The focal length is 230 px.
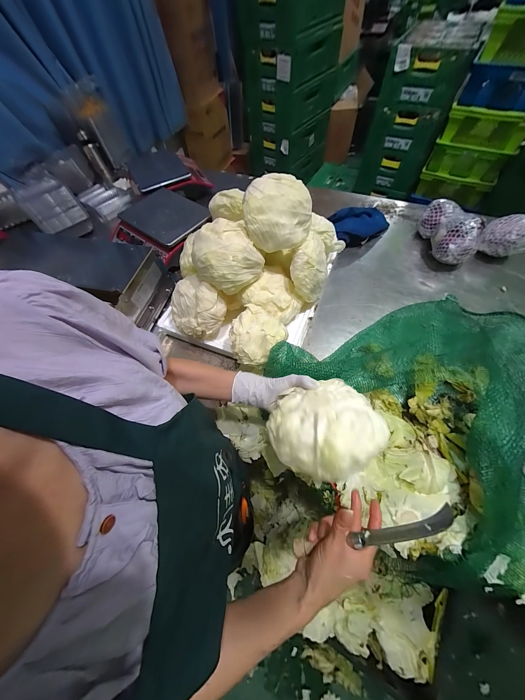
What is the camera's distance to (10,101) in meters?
0.921

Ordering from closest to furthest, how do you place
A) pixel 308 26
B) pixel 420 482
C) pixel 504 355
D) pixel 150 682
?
pixel 150 682
pixel 420 482
pixel 504 355
pixel 308 26

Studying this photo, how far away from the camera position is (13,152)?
3.212 feet

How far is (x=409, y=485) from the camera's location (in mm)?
448

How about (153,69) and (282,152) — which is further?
(282,152)

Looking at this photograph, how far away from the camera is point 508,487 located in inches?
14.81

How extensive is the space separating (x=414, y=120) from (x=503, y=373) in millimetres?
1685

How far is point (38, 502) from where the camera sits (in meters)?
0.155

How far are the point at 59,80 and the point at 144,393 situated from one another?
5.406 feet

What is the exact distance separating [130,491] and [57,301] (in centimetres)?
17.8

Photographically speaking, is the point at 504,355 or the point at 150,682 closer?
the point at 150,682

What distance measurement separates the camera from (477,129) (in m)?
1.208

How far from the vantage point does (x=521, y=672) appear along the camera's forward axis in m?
0.804

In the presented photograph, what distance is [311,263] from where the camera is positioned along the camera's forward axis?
563 mm

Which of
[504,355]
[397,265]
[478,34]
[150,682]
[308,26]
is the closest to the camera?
[150,682]

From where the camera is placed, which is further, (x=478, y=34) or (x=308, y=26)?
(x=308, y=26)

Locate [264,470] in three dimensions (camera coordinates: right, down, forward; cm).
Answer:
(1.0, 53.5, 102.1)

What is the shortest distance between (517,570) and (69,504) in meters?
0.654

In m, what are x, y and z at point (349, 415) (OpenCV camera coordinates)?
(0.115, 0.087, 0.306)

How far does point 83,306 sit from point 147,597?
0.267 metres

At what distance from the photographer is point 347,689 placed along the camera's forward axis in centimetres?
81.6

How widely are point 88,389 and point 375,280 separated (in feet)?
2.623

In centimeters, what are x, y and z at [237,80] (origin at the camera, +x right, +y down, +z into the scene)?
(-18.6, -197.2, 168.0)
